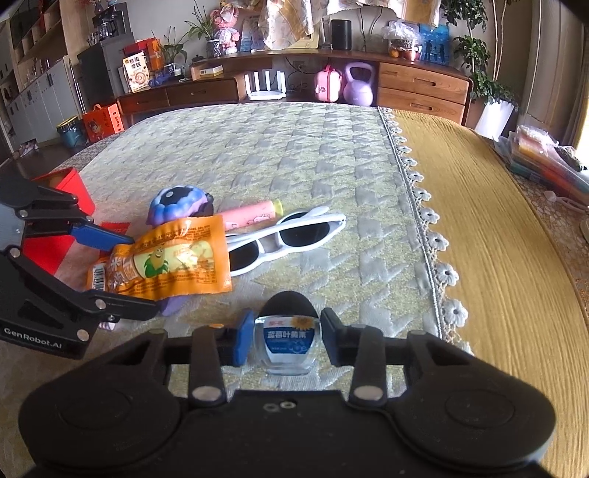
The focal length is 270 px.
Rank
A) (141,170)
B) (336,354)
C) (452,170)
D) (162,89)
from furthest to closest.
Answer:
(162,89)
(141,170)
(452,170)
(336,354)

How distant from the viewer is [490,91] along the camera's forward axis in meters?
0.967

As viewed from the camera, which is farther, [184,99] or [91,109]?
[91,109]

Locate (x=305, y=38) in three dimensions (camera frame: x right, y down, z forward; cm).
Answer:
(10.3, -131.6, 131.8)

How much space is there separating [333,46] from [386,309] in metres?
1.753

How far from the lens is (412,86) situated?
115.2 cm

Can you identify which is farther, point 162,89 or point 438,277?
point 162,89

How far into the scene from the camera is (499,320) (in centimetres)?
15.4

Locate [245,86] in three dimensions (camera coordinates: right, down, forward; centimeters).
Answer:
(-28.1, -106.0, 152.8)

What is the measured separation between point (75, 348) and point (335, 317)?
0.433 feet

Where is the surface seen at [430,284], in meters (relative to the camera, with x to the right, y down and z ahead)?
(0.104, 0.025, 0.183)

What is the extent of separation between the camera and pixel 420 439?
0.127 feet

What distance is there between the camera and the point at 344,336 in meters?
0.098

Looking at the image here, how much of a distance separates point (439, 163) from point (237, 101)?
1596 millimetres

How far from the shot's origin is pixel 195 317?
0.577ft

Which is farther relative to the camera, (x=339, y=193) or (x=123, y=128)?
(x=123, y=128)

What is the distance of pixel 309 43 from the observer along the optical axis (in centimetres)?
134.3

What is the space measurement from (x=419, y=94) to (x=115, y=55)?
2.286 m

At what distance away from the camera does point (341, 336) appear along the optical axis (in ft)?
0.323

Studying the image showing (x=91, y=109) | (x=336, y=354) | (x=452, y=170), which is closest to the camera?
(x=336, y=354)

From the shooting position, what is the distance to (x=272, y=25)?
4.164 feet

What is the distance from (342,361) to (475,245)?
0.625ft

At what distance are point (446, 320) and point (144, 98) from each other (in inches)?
89.71
